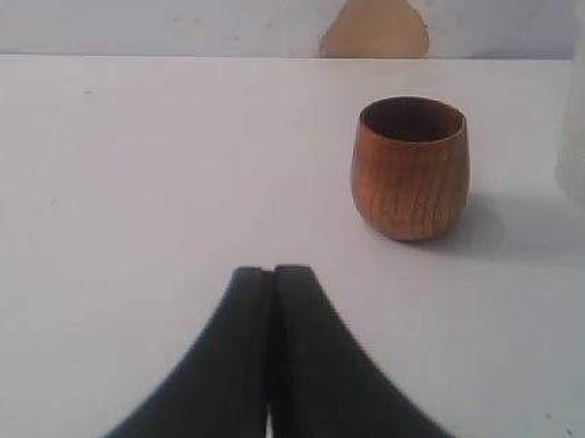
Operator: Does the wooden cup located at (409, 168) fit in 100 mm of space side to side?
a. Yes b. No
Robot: a
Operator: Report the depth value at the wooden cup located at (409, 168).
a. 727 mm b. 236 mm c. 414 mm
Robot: c
